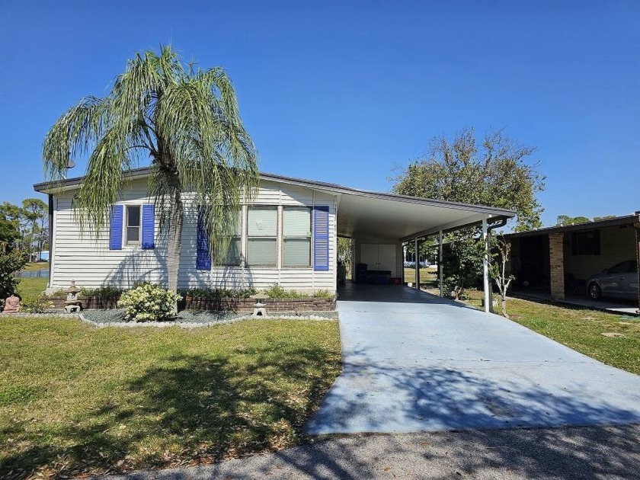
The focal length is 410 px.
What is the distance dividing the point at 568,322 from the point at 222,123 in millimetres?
8511

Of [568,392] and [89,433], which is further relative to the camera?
[568,392]

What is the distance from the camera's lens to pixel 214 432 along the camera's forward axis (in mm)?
3330

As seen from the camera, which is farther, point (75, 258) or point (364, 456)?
point (75, 258)

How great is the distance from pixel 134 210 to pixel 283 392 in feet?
25.9

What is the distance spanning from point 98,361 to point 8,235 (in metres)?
27.6

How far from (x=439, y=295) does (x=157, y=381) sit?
39.8 feet

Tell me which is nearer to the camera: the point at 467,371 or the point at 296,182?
the point at 467,371

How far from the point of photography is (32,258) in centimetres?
5575

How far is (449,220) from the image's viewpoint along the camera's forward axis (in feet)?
38.3

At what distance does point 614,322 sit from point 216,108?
9.59 meters

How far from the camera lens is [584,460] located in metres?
2.96

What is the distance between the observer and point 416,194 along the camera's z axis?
24.0 metres

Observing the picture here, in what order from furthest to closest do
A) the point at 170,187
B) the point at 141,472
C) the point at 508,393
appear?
the point at 170,187 > the point at 508,393 > the point at 141,472

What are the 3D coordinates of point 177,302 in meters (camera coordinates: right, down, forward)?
(-3.31, 1.46, 9.55)

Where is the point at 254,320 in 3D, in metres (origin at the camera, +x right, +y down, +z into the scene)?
(-1.34, 1.63, 8.33)

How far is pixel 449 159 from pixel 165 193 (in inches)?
730

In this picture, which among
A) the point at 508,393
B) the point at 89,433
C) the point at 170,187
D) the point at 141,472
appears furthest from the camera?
the point at 170,187

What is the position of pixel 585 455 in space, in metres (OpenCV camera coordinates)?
(1.98, 1.60, 3.05)

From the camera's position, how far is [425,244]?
2098 cm

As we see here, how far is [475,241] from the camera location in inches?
553

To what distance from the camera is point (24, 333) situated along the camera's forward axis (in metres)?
7.14

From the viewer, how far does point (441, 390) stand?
4398 mm
